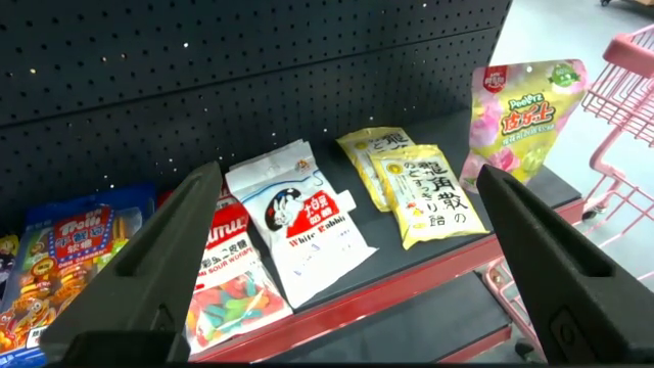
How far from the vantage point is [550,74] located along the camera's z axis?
1.528 feet

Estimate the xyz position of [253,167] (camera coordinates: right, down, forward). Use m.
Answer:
(-0.108, -0.034, 0.501)

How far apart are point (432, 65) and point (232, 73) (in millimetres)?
362

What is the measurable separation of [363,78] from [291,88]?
12.9cm

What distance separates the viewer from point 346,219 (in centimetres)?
47.5

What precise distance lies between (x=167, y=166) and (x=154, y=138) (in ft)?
0.172

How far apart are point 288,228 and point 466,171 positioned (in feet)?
0.997

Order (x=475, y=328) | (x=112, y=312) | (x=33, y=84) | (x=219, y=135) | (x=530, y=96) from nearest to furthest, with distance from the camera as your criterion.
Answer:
(x=112, y=312) → (x=33, y=84) → (x=530, y=96) → (x=219, y=135) → (x=475, y=328)

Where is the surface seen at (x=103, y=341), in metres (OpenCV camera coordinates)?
(-0.041, 0.028, 0.062)

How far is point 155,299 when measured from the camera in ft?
0.255

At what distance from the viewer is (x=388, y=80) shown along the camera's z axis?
23.58 inches

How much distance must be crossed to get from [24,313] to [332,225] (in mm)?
376

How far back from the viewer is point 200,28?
17.20 inches

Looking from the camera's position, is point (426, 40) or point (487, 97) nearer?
point (487, 97)

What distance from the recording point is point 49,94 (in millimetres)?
417

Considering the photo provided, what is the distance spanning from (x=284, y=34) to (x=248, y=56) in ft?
0.201

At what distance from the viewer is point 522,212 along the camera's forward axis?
100 mm

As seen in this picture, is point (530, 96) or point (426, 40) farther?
point (426, 40)

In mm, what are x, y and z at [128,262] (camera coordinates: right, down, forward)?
(-49, 18, 82)

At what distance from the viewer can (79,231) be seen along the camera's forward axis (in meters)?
0.461

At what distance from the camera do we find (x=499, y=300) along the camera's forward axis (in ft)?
2.684

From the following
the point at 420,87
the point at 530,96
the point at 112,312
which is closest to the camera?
the point at 112,312
